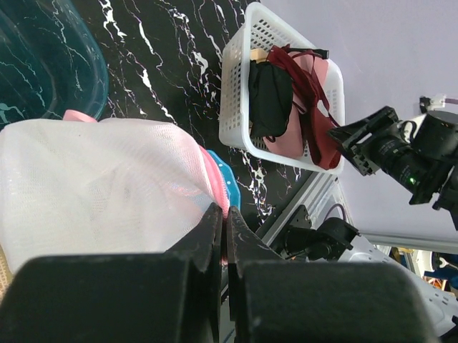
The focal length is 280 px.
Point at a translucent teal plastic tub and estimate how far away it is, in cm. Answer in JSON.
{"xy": [53, 67], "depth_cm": 34.2}
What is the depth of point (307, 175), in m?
0.75
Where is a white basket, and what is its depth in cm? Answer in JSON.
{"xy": [262, 30], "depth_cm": 51.5}
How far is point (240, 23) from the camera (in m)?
0.59
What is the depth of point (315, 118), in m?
0.54
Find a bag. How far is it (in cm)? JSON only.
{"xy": [269, 82], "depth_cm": 48.8}
